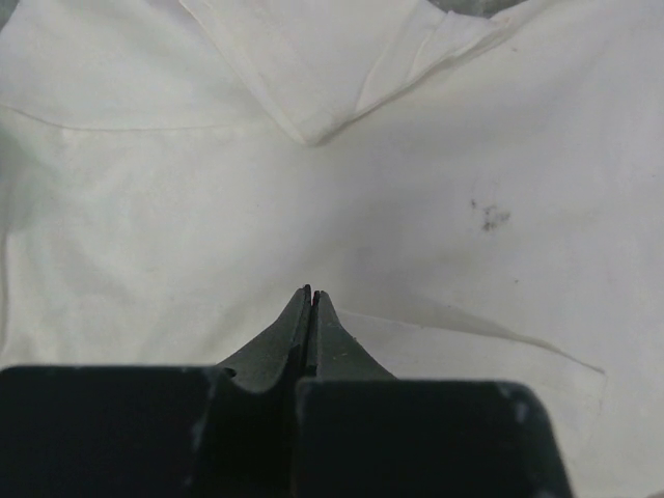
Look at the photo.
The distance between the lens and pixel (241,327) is 19.7 cm.
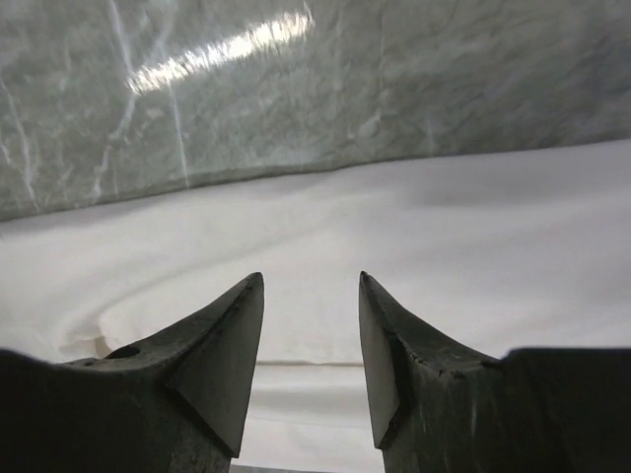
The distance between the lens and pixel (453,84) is 15.8 cm.
